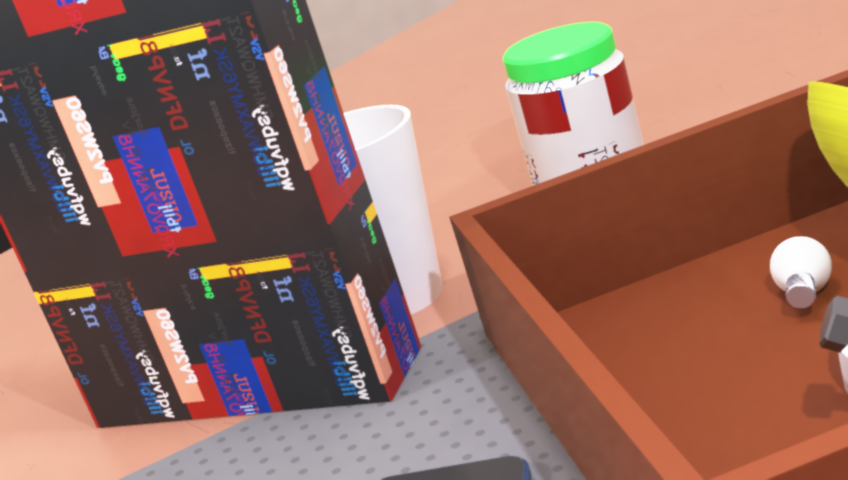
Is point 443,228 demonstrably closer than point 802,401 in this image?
No

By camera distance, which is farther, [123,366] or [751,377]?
[123,366]

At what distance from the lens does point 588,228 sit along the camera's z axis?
25.49 inches

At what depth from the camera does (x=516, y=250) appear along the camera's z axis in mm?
642

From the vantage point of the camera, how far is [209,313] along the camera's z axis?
0.636 m

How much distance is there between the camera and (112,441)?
2.236ft

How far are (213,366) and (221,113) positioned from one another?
0.152 m

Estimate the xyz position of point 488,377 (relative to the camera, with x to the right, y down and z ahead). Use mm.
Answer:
(34, 72, 622)

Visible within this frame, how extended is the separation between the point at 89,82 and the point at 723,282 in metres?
0.346

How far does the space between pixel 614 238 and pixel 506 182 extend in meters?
0.229

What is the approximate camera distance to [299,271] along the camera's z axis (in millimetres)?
607

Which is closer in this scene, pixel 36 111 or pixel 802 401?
pixel 802 401

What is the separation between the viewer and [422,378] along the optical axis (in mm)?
642

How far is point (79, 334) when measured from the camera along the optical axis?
670 millimetres

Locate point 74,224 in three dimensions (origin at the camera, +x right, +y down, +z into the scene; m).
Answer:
(-0.187, -0.008, 0.635)

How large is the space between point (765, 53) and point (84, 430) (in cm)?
61.0

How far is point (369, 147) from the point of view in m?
0.667
